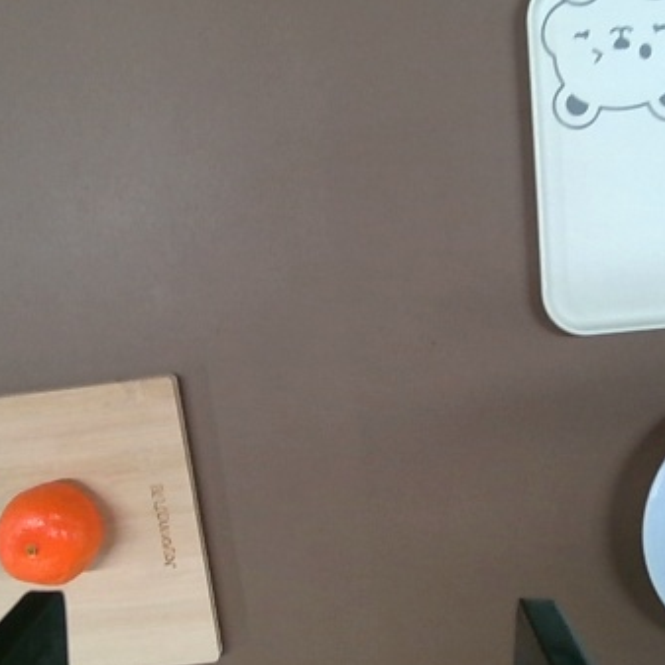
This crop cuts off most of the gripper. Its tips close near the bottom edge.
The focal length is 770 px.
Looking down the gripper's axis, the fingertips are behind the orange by 377 millimeters.
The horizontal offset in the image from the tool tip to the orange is 200 millimeters to the left.
